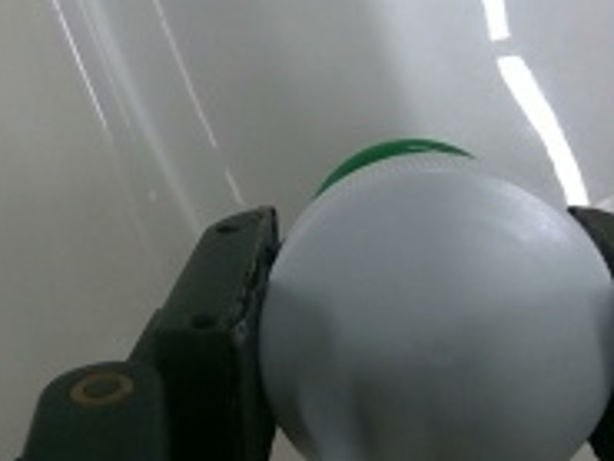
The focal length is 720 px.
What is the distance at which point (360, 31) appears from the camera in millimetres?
164

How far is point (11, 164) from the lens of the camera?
17.6cm

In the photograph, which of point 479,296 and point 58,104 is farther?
point 58,104

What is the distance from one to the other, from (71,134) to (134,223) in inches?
1.00

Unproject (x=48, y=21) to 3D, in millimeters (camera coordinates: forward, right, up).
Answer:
(169, -58, 48)

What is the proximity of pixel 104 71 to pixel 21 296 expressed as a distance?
0.059 meters

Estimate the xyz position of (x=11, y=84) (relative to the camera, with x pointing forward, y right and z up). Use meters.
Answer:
(0.172, -0.068, 0.034)

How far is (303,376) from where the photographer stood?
0.269 feet

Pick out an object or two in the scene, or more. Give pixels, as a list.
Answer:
- white ball [439,336]

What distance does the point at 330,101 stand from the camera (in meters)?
0.168

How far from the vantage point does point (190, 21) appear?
0.167 meters

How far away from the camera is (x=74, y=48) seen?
170 millimetres

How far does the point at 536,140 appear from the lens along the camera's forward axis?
16.5 cm

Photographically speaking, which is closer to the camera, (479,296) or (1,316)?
(479,296)

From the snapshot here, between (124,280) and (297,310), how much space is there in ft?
0.352

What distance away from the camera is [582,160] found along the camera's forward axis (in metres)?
0.165
